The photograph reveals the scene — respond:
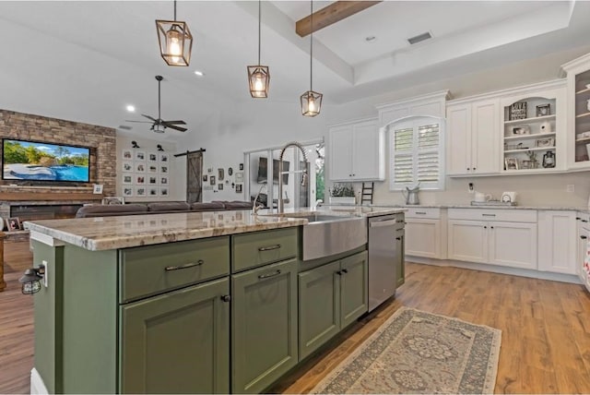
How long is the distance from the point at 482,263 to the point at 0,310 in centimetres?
544

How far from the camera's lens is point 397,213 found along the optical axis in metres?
2.97

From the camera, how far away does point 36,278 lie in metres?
1.33

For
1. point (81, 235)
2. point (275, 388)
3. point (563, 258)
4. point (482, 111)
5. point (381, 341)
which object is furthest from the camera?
point (482, 111)

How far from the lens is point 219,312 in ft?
4.16

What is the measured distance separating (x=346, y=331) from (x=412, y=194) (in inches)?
132

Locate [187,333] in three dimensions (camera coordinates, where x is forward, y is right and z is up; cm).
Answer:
(115, -42, -53)

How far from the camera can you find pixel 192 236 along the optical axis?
1.15m

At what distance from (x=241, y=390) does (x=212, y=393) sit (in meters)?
0.16

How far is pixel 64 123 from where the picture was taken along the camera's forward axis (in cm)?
773

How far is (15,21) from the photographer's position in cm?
464

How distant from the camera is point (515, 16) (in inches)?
146

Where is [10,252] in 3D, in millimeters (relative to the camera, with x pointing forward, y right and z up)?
(5469, -5227, -1008)

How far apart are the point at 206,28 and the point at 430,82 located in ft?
11.8

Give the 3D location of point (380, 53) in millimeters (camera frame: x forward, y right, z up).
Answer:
(4734, 1357, 2281)

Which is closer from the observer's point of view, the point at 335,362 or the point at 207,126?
the point at 335,362

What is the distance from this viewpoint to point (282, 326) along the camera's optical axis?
158 cm

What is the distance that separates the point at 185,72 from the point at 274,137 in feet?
7.94

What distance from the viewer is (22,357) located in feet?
6.28

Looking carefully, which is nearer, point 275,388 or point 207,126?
point 275,388

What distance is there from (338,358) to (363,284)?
0.64m

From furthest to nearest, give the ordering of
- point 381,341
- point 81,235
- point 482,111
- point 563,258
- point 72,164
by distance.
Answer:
point 72,164 > point 482,111 > point 563,258 > point 381,341 > point 81,235

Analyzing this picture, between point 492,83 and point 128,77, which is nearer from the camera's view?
point 492,83
